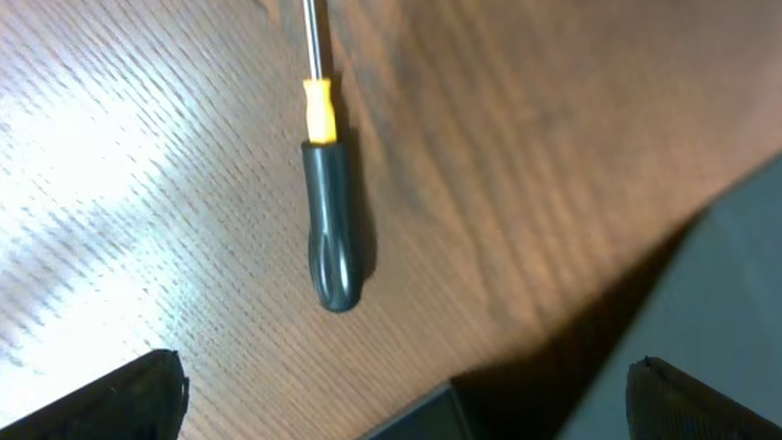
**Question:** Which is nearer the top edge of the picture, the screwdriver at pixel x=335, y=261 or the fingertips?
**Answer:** the screwdriver at pixel x=335, y=261

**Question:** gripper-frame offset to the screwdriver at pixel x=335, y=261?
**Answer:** left by 0.029m, then down by 0.031m, then forward by 0.095m

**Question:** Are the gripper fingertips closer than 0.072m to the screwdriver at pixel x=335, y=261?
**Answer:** no

